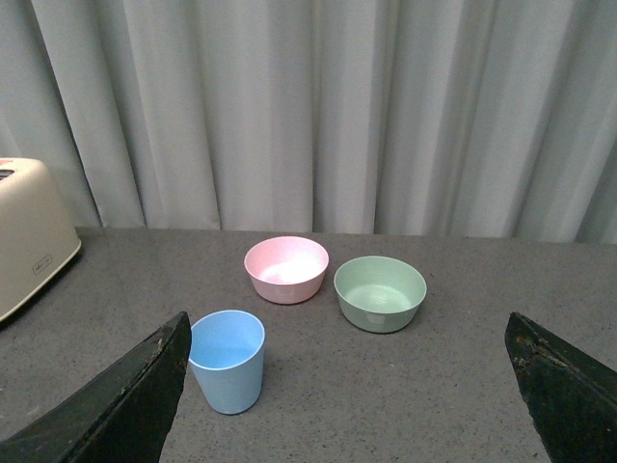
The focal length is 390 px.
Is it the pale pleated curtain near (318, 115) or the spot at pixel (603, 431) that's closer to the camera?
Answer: the spot at pixel (603, 431)
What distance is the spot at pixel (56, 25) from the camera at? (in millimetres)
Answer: 517 millimetres
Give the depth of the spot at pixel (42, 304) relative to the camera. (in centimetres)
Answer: 53.6 centimetres
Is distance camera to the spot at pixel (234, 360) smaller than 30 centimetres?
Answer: no
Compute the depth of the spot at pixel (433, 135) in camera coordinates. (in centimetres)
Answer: 62.0 centimetres
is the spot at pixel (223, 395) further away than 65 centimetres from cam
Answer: no
